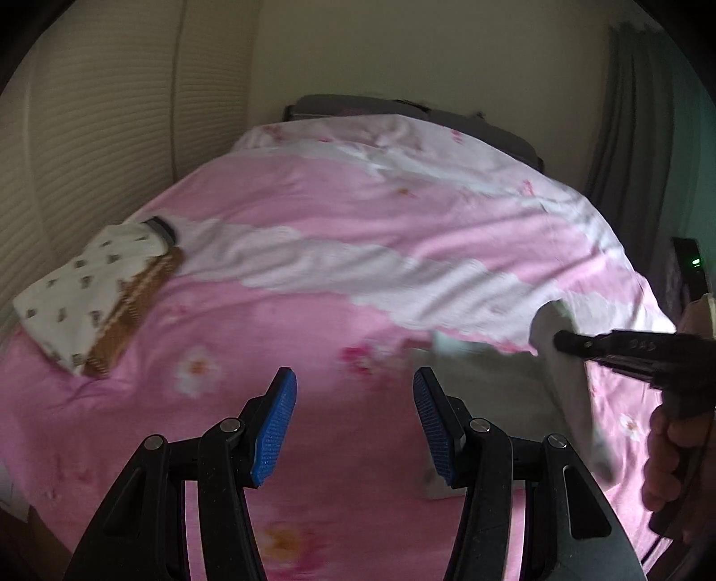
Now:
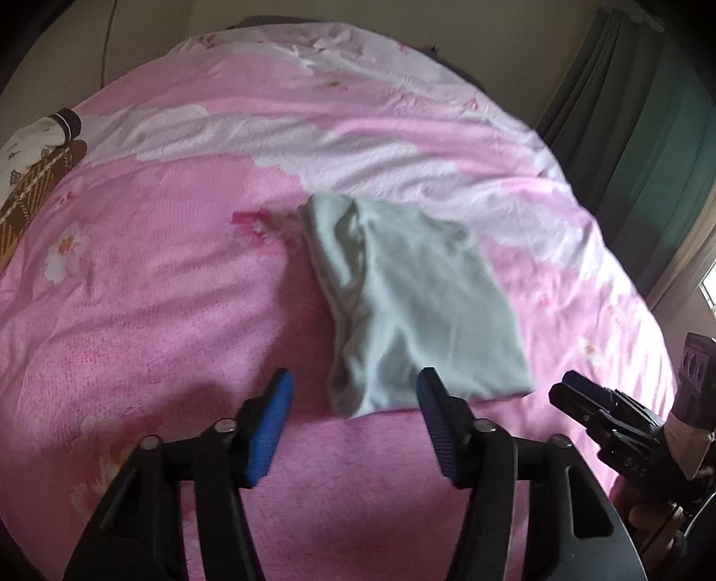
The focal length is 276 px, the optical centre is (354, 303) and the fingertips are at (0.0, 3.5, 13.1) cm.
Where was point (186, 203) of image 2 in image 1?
[302, 338]
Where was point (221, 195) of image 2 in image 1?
[330, 332]
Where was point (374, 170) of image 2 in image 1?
[449, 296]
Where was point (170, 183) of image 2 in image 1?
[285, 320]
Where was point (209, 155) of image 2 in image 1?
[314, 292]
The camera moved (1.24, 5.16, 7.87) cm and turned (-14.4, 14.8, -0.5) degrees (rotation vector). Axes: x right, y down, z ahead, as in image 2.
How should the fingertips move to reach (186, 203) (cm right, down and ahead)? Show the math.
Match in image 1: (302, 338)
Lens distortion: too large to triangulate
Depth ≈ 18.5 cm
Right of the camera ≈ -13.7 cm
Down from the camera ≈ -8.3 cm
Offset = (right, down, depth) - fingertips = (-13.7, -8.3, 18.5) - (0.0, 3.5, 13.1) = (-13.7, -11.8, 5.4) cm
Between the fingers? no
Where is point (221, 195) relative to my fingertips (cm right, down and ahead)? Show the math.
Match in image 1: (330, 332)
Lens distortion: too large to triangulate
Depth ≈ 20.7 cm
Right of the camera ≈ -11.6 cm
Down from the camera ≈ -9.5 cm
Offset = (right, down, depth) - fingertips = (-11.6, -9.5, 20.7) - (0.0, 3.5, 13.1) = (-11.6, -13.0, 7.6) cm
Between the fingers? no
